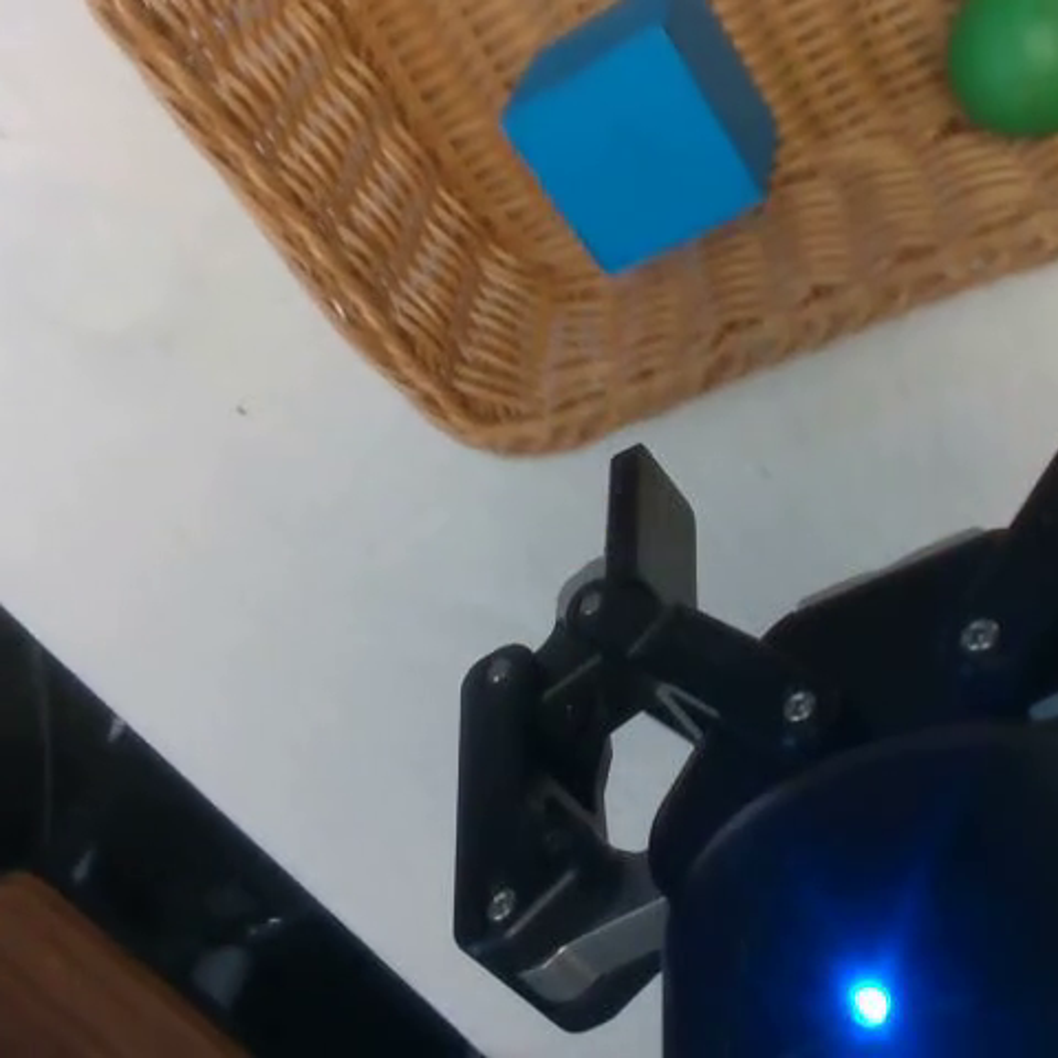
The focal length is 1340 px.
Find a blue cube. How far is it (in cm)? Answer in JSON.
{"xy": [642, 133], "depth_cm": 33.1}
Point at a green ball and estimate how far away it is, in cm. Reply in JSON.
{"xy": [1032, 58], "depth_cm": 32.1}
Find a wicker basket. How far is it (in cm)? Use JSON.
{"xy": [397, 241], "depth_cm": 39.0}
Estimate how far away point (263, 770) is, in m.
0.606
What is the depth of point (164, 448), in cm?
49.8
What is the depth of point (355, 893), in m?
0.655
